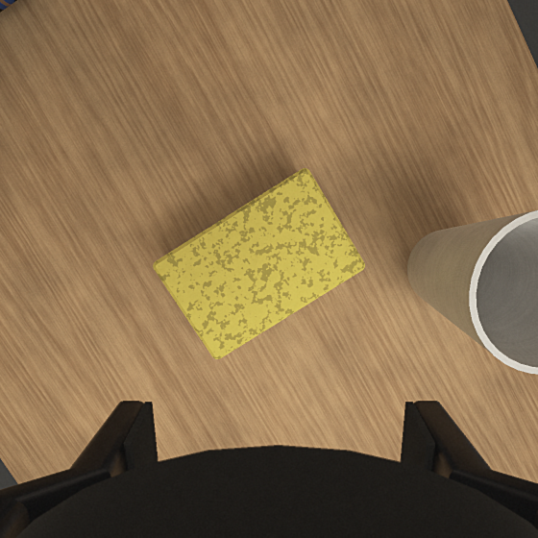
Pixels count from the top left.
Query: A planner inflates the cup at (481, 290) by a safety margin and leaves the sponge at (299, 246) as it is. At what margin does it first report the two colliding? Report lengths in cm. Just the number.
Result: 3.4
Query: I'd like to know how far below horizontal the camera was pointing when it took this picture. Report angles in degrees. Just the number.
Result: 83
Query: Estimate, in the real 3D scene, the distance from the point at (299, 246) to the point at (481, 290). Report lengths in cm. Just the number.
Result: 12.5
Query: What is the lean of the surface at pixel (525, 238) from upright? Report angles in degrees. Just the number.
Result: 7
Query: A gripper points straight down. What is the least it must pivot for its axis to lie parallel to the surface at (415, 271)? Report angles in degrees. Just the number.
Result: 6
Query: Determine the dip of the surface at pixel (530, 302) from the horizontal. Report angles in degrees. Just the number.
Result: 83
